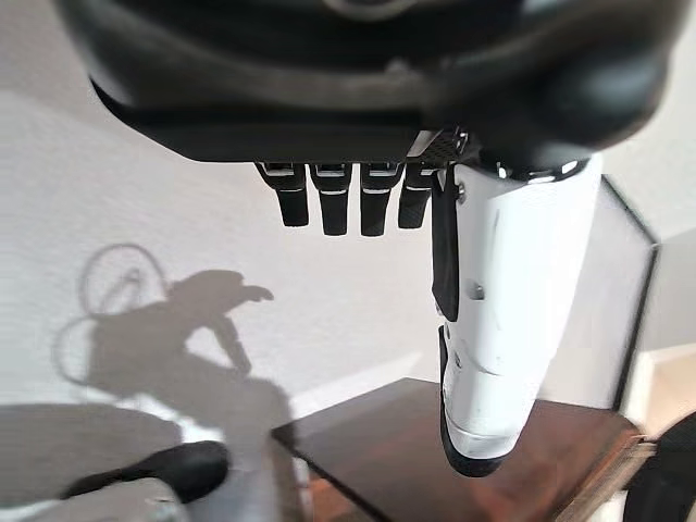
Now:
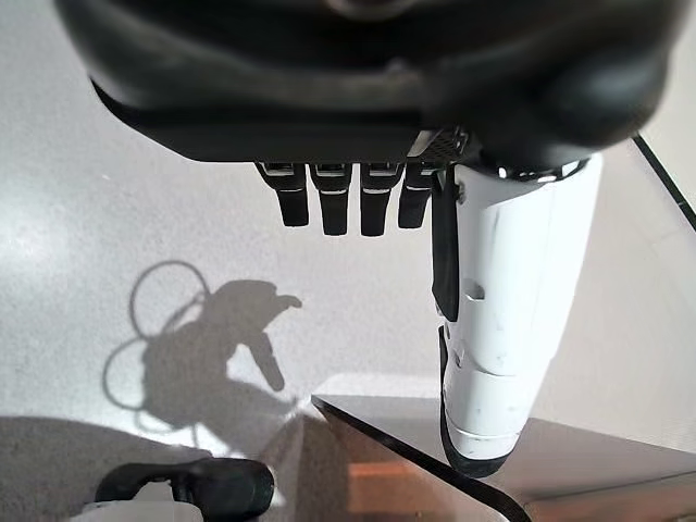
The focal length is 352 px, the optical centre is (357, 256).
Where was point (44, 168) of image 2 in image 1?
out of view
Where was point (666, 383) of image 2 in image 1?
[582, 306]
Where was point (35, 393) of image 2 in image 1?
out of view
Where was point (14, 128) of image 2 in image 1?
out of view
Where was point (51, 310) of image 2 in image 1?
out of view
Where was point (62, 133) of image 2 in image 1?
out of view
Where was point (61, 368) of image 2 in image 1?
out of view
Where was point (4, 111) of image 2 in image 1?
out of view
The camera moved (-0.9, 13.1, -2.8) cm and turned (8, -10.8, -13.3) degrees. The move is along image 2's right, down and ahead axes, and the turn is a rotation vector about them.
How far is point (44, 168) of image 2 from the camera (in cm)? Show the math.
Same point in image 1: out of view, so can't triangulate
Depth: about 51.9 cm
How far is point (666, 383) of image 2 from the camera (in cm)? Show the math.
Same point in image 1: (582, 306)
Lens distortion: small
Without the rotation = (582, 306) rotated by (-8, 10.8, 13.3) degrees = (674, 440)
Shift in y = 440 - 383 = 57 px
Pixels from centre = 440 - 256 = 184 px
Depth = (focal length * move down - pixels from centre * move ahead) / shift = (352 * 13.1 - 184 * (-2.8)) / 57 = (4611.2 - (-515.2)) / 57 = 5126.4 / 57 = 89.9 cm
